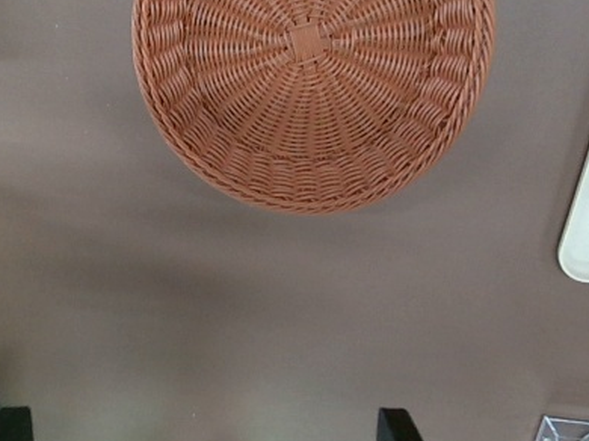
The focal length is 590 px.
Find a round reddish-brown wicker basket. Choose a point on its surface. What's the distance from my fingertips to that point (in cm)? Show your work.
Where the fingertips would meet: at (209, 417), depth ≈ 16.3 cm
Round reddish-brown wicker basket: at (314, 18), depth ≈ 50.7 cm
Ahead = object depth - fingertip depth = 50.7 - 16.3 = 34.4 cm
Right of the fingertips ≈ 6.6 cm
Down from the fingertips ≈ -23.6 cm
Distance = sqrt(ahead^2 + right^2 + down^2) = sqrt(34.4^2 + 6.6^2 + (-23.6)^2) = 42.2 cm
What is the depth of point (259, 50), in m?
0.525
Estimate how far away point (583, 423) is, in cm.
66.1
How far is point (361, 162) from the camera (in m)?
0.543
